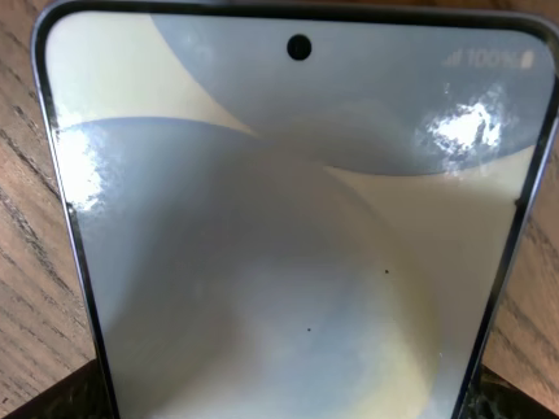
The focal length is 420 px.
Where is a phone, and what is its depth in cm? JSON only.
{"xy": [298, 144], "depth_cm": 6.2}
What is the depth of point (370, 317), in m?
0.075
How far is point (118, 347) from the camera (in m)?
0.081
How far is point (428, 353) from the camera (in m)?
0.078
